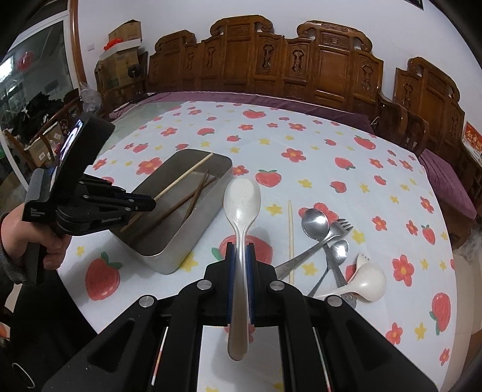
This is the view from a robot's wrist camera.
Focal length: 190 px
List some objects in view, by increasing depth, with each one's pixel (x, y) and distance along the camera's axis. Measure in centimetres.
metal spoon: [339, 250]; 22.2 cm
metal fork: [339, 228]; 24.5 cm
rectangular metal container: [164, 248]; 25.3 cm
metal spoon: [313, 226]; 25.6 cm
carved wooden sofa: [331, 65]; 85.4 cm
carved wooden sofa: [113, 98]; 127.3 cm

